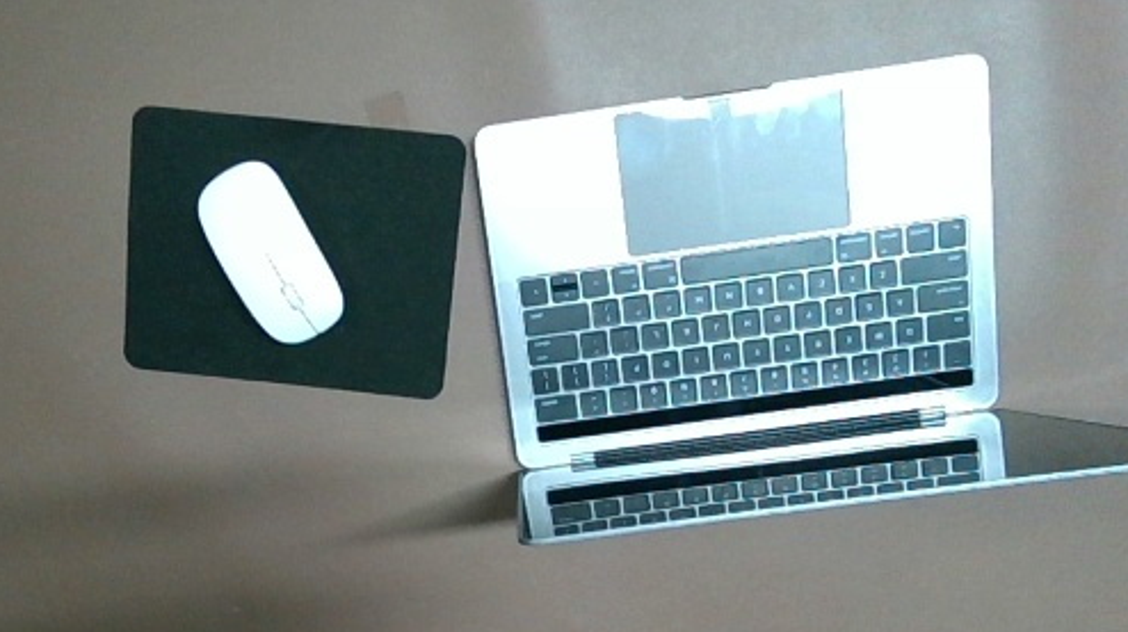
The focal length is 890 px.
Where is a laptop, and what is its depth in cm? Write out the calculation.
Pixel: (743, 281)
Endpoints: (500, 331), (991, 268)
Span in the image = sqrt((991 - 500)^2 + (331 - 268)^2) = 495 px
Actual span: about 30.0 cm
Depth = focal length * actual span / span in the image = 890 * 30.0 / 495 = 53.9 cm
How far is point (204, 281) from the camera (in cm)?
55.4
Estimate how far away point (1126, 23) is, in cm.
50.9
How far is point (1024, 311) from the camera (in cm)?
54.0
